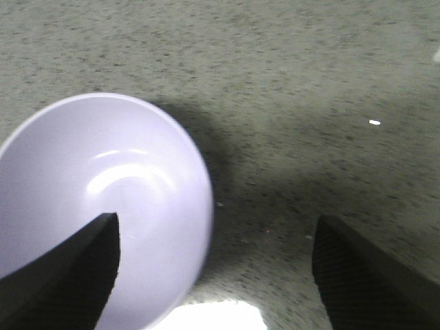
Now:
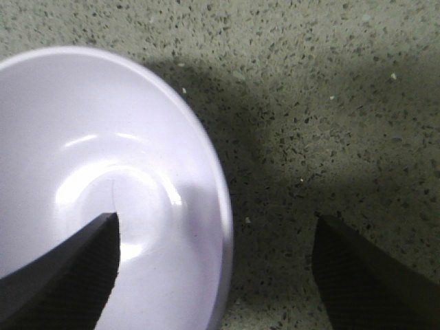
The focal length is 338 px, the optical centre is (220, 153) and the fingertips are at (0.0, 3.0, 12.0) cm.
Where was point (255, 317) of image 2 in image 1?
[230, 269]
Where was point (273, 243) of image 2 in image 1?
[239, 217]
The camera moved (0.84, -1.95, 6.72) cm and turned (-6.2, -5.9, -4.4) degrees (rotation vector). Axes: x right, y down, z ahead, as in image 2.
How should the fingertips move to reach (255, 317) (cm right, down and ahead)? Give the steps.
In image 1: (230, 269)
Lens distortion: small
With the camera's turn undone = (230, 269) rotated by (6.2, 5.9, 4.4) degrees = (257, 232)
Shift in y = 232 - 317 = -85 px
Pixels from centre = 232 - 153 = 79 px
Depth = (focal length * move down - pixels from centre * move ahead) / shift = (338 * (-1.95) - 79 * 6.72) / (-85) = (-659.1 - 530.88) / (-85) = -1189.98 / (-85) = 14.0 cm
Right of the camera = (x - centre x) * depth / focal length = (255 - 220) * 14.0 / 338 = 1.4 cm
Down from the camera = (y - centre y) * depth / focal length = (317 - 153) * 14.0 / 338 = 6.8 cm
From the fingertips = (right, down, depth) - fingertips = (1.4, 6.8, 14.0) - (0.0, 3.0, 12.0) = (1.4, 3.8, 2.0) cm
If I closed now, would that point be between the fingertips? no
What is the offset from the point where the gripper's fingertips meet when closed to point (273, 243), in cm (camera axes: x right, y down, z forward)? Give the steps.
In image 1: (239, 217)
Lens distortion: small
With the camera's turn undone = (239, 217) rotated by (6.2, 5.9, 4.4) degrees = (270, 183)
Shift in y = 183 - 243 = -60 px
Pixels from centre = 183 - 153 = 30 px
Depth = (focal length * move down - pixels from centre * move ahead) / shift = (338 * (-1.95) - 30 * 6.72) / (-60) = (-659.1 - 201.6) / (-60) = -860.7 / (-60) = 14.3 cm
Right of the camera = (x - centre x) * depth / focal length = (273 - 220) * 14.3 / 338 = 2.2 cm
Down from the camera = (y - centre y) * depth / focal length = (243 - 153) * 14.3 / 338 = 3.8 cm
From the fingertips = (right, down, depth) - fingertips = (2.2, 3.8, 14.3) - (0.0, 3.0, 12.0) = (2.2, 0.8, 2.3) cm
If I closed now, would that point be between the fingertips? no
